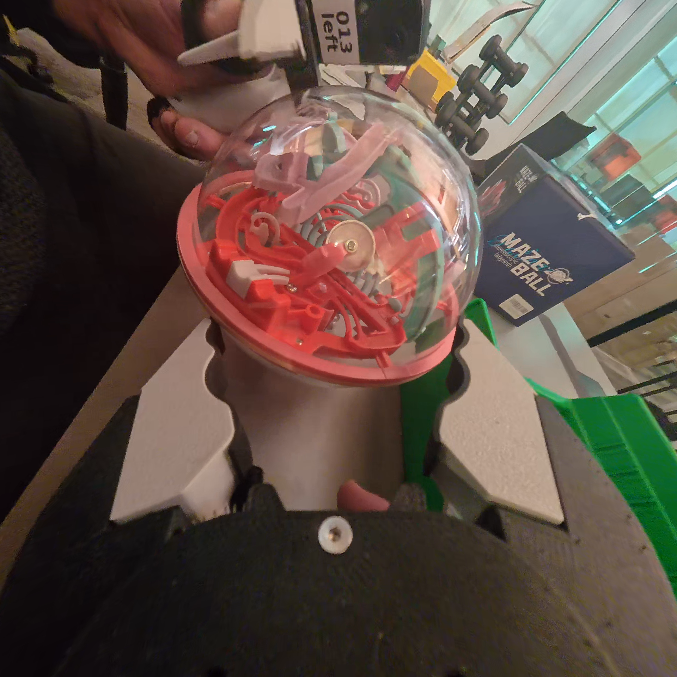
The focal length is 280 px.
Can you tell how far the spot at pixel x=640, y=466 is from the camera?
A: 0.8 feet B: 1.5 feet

A

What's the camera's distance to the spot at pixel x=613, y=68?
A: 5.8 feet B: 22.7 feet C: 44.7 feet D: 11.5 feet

D

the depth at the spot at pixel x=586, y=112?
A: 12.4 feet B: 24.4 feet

A

